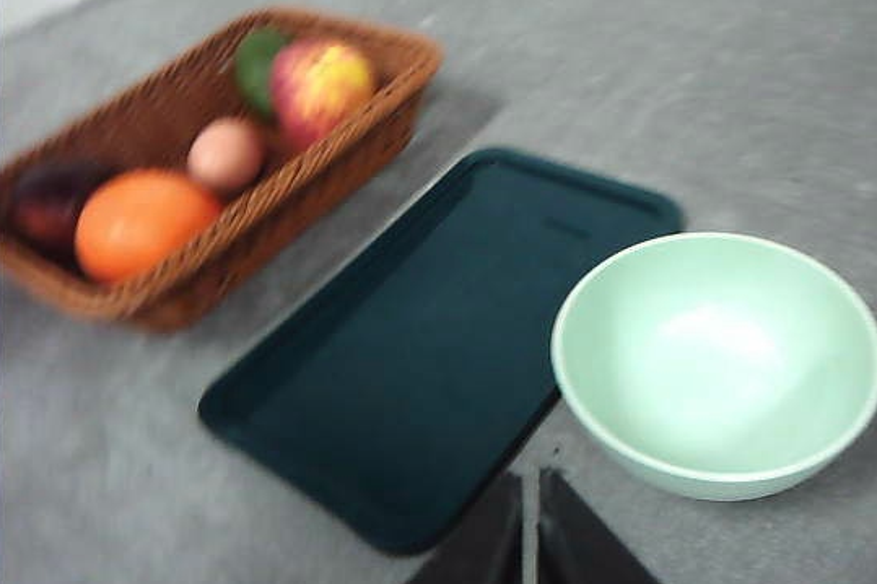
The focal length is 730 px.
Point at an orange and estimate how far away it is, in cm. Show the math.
Position in the image: (147, 210)
Edges: (79, 261), (191, 179)
Size in pixels = sqrt((191 - 79)^2 + (261 - 179)^2) = 139 px
Real size: about 7.6 cm
Depth = focal length * real size / size in pixels = 730 * 7.6 / 139 = 39.9 cm
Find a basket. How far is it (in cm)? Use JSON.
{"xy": [147, 126], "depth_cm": 52.2}
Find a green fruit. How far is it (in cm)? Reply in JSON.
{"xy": [259, 47], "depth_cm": 53.4}
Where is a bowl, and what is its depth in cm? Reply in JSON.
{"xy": [721, 361], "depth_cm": 38.0}
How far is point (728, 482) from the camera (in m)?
0.272
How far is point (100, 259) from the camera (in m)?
0.407
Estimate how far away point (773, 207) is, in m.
0.448
